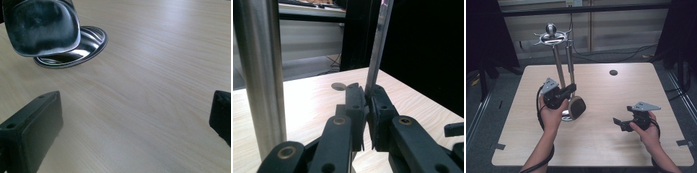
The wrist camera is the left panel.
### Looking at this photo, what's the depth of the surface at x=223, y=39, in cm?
About 25.3 centimetres.

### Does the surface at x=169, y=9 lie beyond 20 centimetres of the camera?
Yes.

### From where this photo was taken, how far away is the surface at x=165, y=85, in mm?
About 201 millimetres.

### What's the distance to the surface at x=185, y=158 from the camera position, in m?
About 0.137 metres.

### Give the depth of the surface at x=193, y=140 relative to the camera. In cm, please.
About 14.7 centimetres.

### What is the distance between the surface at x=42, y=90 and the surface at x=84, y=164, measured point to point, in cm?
About 13.2 centimetres.

